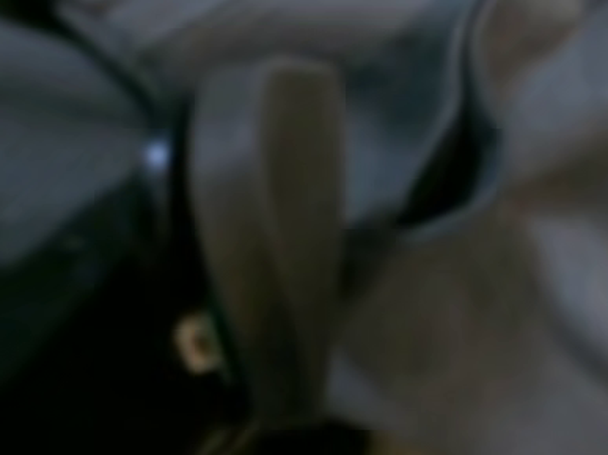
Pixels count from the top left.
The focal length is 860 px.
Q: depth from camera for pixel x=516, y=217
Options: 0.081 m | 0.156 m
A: 0.156 m
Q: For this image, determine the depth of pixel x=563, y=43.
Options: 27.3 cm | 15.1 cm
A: 15.1 cm
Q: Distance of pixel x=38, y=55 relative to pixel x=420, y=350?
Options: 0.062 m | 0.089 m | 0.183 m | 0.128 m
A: 0.089 m
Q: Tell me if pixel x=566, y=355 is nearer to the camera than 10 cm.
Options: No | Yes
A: No
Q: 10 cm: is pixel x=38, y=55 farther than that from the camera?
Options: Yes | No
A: Yes
